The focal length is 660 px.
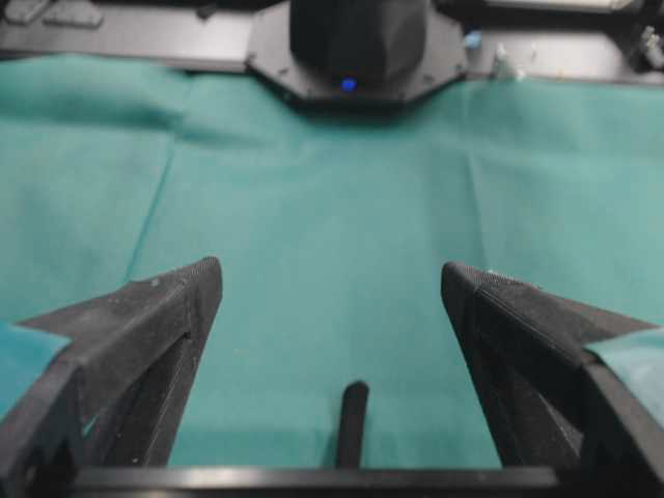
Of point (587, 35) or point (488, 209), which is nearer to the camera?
point (488, 209)

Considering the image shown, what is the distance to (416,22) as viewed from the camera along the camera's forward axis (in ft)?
1.795

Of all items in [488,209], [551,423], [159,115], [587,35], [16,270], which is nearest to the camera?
[551,423]

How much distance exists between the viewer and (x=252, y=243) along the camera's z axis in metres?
0.446

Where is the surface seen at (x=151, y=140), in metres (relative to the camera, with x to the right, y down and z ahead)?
(-0.134, -0.083, 0.525)

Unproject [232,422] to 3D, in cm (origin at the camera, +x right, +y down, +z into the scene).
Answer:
(-4.6, 9.3, 34.6)

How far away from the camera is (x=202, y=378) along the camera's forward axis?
36.6 cm

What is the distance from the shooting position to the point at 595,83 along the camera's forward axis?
0.598m

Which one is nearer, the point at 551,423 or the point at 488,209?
the point at 551,423

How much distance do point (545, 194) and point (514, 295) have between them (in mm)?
392

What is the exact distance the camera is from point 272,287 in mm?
417

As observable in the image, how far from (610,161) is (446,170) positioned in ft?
0.443

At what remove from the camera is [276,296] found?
0.412 m

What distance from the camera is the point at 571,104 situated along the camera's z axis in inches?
22.62

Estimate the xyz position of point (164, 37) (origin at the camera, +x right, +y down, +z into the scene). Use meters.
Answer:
(-0.157, -0.208, 0.662)

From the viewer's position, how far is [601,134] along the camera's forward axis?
54.7cm

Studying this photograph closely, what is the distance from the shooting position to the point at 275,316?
15.73 inches

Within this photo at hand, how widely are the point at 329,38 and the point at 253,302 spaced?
0.819ft

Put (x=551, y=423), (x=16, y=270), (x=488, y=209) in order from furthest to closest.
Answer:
(x=488, y=209), (x=16, y=270), (x=551, y=423)

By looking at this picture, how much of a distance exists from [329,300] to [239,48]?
340 mm

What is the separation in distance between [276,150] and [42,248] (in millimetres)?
187

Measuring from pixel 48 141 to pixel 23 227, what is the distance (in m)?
0.102

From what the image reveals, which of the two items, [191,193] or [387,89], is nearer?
[191,193]
